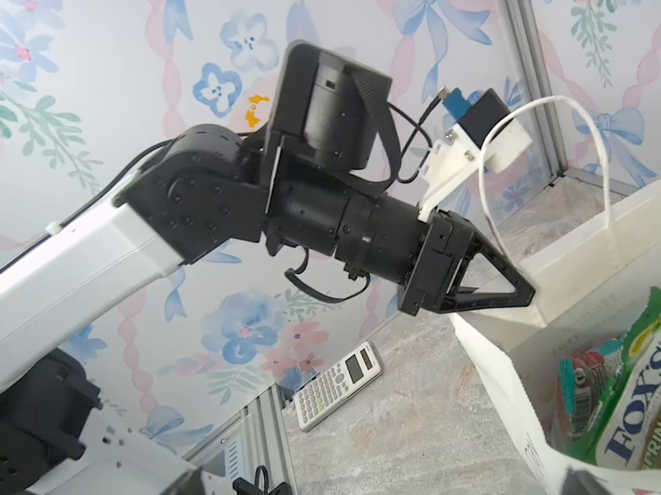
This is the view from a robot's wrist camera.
Input: depth of the spot at pixel <255, 195>
Answer in a sentence.
Output: The camera is 25.5 cm from the spot at pixel <255, 195>.
Input: Is it the spot at pixel <283, 287> or the spot at pixel <429, 380> that's closer to the camera? Answer in a sentence.
Output: The spot at pixel <429, 380> is closest.
Input: is the spot at pixel <58, 314> closer than 53 cm to the camera
Output: yep
Input: depth from camera for the spot at pixel <348, 28>
Tell me briefly.
Output: Somewhere near 59.6 cm.
